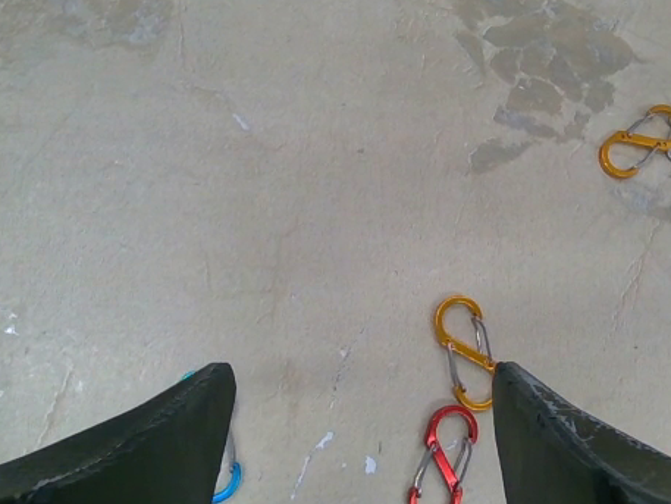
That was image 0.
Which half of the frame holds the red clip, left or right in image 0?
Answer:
Right.
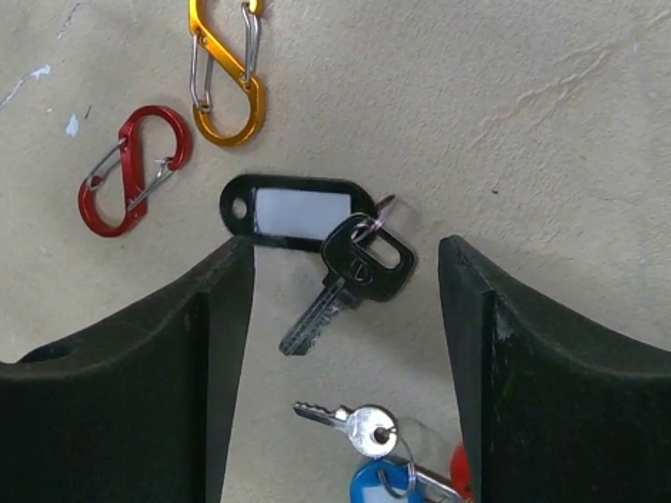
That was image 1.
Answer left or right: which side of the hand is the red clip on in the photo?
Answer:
Left.
